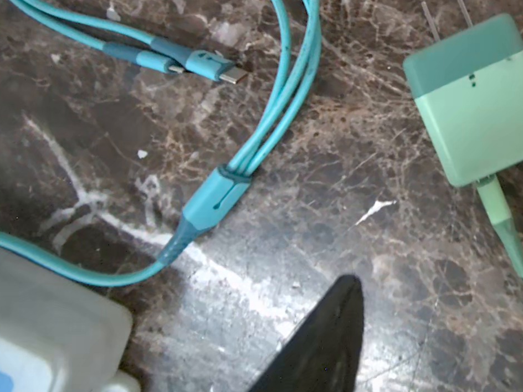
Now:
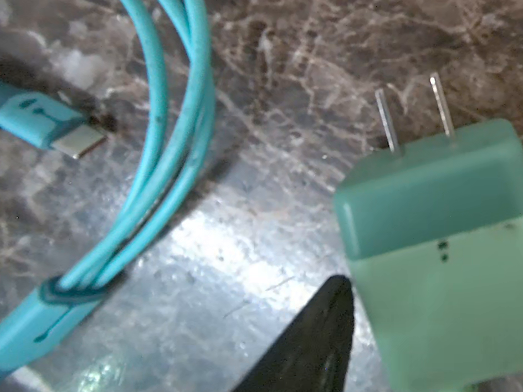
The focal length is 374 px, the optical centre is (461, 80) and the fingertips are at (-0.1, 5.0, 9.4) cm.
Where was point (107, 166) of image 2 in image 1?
[248, 95]
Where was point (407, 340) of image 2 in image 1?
[456, 140]
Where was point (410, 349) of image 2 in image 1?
[458, 145]
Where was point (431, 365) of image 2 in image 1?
[472, 155]
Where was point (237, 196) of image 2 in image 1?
[334, 103]
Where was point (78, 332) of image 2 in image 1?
[232, 214]
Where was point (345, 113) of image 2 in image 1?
[400, 37]
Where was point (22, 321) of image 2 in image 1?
[209, 189]
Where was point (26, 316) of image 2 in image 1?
[211, 186]
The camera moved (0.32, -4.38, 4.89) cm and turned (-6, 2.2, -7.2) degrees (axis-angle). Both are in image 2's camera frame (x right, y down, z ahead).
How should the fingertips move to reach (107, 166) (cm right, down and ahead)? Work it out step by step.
Same point in image 1: (248, 95)
Lens distortion: small
Corrected for the turn = (248, 95) rotated by (6, -2.2, 7.2) degrees = (230, 27)
Shift in y = 27 - 166 = -139 px
Pixels from centre = 27 - 80 = -53 px
Depth = (focal length * move down - pixels from centre * move ahead) / shift = (374 * (-4.38) - (-53) * 4.89) / (-139) = (-1638.12 - (-259.17)) / (-139) = -1378.95 / (-139) = 9.9 cm
Right of the camera = (x - centre x) * depth / focal length = (107 - 461) * 9.9 / 374 = -9.4 cm
Down from the camera = (y - centre y) * depth / focal length = (166 - 80) * 9.9 / 374 = 2.3 cm
From the fingertips = (right, down, depth) - fingertips = (-9.4, 2.3, 9.9) - (-0.1, 5.0, 9.4) = (-9.3, -2.7, 0.5) cm
Would the fingertips close on that exact spot? no
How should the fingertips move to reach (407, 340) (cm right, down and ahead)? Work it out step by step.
Same point in image 1: (456, 140)
Lens distortion: small
Corrected for the turn = (456, 140) rotated by (6, -2.2, 7.2) degrees = (437, 99)
Shift in y = 99 - 340 = -241 px
Pixels from centre = 99 - 80 = 19 px
Depth = (focal length * move down - pixels from centre * move ahead) / shift = (374 * (-4.38) - 19 * 4.89) / (-241) = (-1638.12 - 92.91) / (-241) = -1731.03 / (-241) = 7.2 cm
Right of the camera ≈ -1.0 cm
Down from the camera ≈ 4.7 cm
From the fingertips = (right, down, depth) - fingertips = (-1.0, 4.7, 7.2) - (-0.1, 5.0, 9.4) = (-0.9, -0.3, -2.2) cm
Would the fingertips close on that exact spot? maybe
